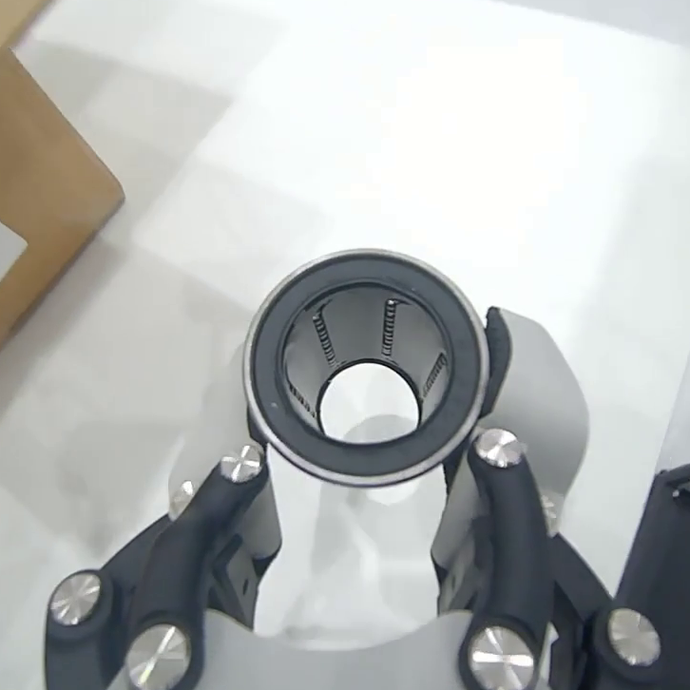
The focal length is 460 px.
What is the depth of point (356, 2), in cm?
34.2
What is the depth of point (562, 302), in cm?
23.2
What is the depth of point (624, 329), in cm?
22.2
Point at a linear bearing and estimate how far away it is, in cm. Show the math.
Position in the image: (276, 397)
Endpoints: (246, 340), (482, 396)
Size in pixels = √((482 - 246)² + (396 - 340)²) = 243 px
Physical size ≈ 5.1 cm
Distance = focal length × physical size / size in pixels = 460 × 5.1 / 243 = 9.7 cm
